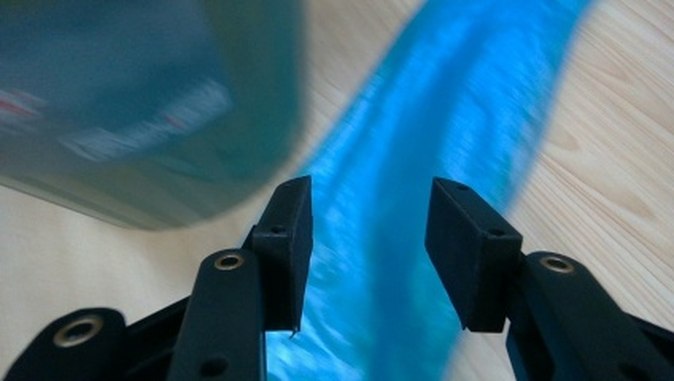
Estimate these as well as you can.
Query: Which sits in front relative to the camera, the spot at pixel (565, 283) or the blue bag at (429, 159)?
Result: The spot at pixel (565, 283)
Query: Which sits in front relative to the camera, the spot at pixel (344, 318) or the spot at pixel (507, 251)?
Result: The spot at pixel (507, 251)
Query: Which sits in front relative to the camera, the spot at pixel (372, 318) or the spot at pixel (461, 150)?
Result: The spot at pixel (372, 318)
